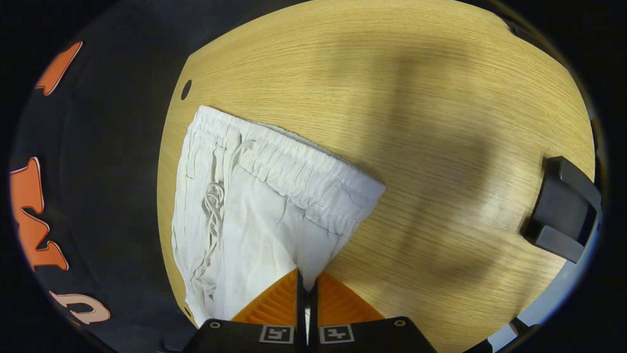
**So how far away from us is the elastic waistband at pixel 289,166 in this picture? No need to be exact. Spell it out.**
one hundred sixty-three millimetres

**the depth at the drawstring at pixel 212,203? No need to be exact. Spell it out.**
two hundred twenty-five millimetres

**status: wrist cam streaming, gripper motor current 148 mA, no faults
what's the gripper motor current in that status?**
The gripper motor current is 148 mA.

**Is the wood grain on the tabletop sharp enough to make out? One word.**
Yes

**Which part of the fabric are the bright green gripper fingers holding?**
The gripper fingers are orange, not green, and they're at the lower end of the waistband.

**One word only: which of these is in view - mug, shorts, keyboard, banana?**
Shorts

